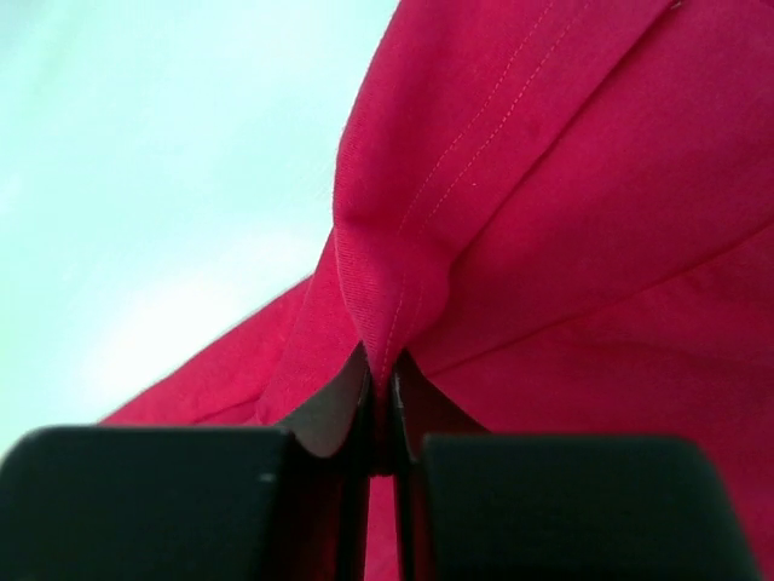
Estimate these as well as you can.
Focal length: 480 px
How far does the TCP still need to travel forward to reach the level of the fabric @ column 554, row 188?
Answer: About 2.7 centimetres, forward only.
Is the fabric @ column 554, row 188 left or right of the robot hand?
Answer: The fabric @ column 554, row 188? right.
